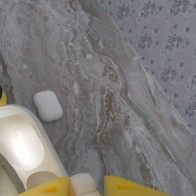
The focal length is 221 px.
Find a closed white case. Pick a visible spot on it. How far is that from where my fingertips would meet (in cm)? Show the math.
Where the fingertips would meet: pixel (87, 187), depth ≈ 9.3 cm
Closed white case: pixel (48, 105), depth ≈ 40.2 cm
Ahead = object depth − fingertip depth = 40.2 − 9.3 = 30.9 cm
Right of the fingertips ≈ -6.8 cm
Down from the fingertips ≈ -3.2 cm
Total distance = √(ahead² + right² + down²) = √(30.9² + (-6.8)² + (-3.2)²) = 31.8 cm
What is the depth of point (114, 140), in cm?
45.7
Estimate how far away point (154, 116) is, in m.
0.552
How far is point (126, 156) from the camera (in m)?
0.452
